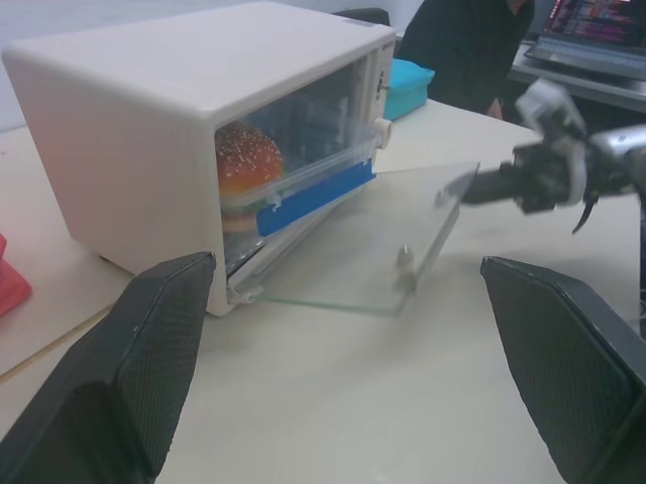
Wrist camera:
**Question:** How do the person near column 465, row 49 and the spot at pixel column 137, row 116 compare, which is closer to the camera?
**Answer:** spot at pixel column 137, row 116

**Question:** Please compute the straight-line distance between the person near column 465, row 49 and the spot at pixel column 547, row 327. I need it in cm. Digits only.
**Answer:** 110

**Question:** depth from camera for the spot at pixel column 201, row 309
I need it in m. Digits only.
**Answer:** 0.09

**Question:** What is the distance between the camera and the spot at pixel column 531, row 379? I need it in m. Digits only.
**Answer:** 0.08

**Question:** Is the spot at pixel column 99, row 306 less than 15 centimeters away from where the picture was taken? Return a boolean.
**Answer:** False

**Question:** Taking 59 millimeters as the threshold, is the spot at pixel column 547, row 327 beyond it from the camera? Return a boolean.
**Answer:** True

